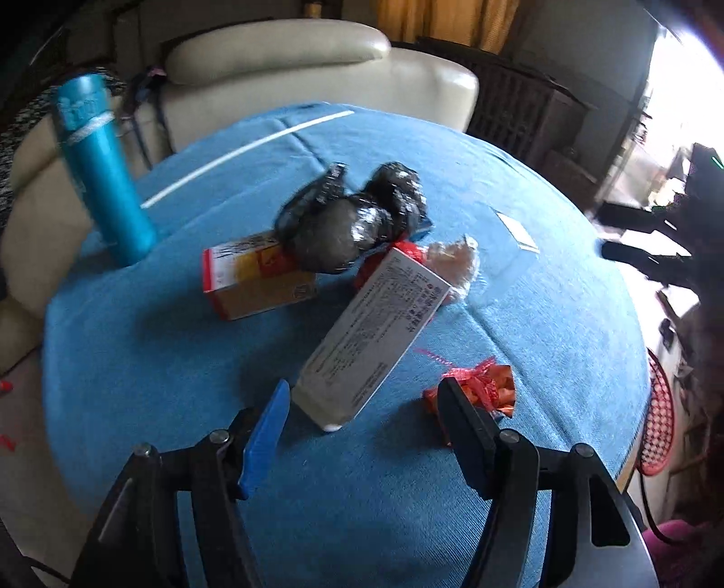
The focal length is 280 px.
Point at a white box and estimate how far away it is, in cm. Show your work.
Location: (388, 313)
Opposite edges: (310, 417), (423, 266)
Span in pixels = sqrt((423 - 310)**2 + (417 - 266)**2) = 189 px
Physical span ~ 11.4 cm
Depth = focal length * physical span / span in pixels = 280 * 11.4 / 189 = 16.9 cm
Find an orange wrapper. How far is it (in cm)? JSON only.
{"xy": [488, 386], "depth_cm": 16.5}
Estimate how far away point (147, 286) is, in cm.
21.2
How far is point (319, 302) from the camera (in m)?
0.218
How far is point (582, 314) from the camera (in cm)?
23.8
